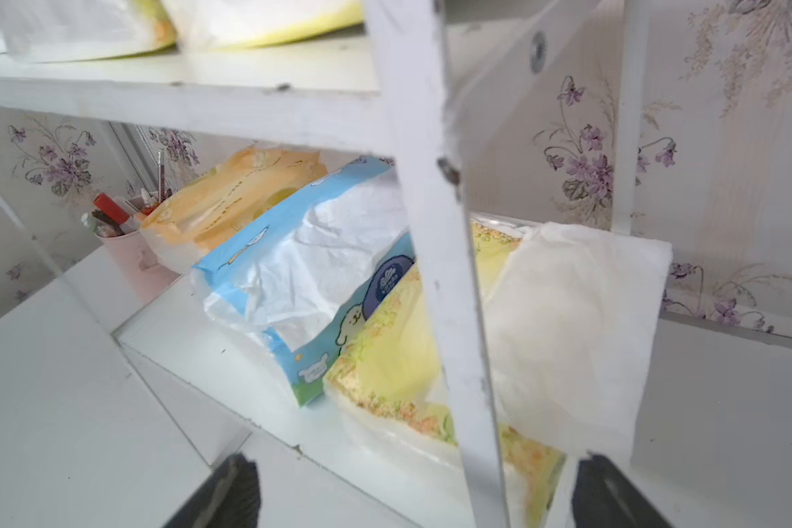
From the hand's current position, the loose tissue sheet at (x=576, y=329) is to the right.
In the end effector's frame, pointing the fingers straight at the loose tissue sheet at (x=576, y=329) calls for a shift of 0.071 meters right and 0.039 meters down.
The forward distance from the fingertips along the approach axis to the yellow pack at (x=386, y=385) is 0.083 meters.
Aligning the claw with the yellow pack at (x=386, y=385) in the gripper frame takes 0.010 meters left and 0.059 meters down.
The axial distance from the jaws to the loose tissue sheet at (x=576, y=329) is 0.094 meters.
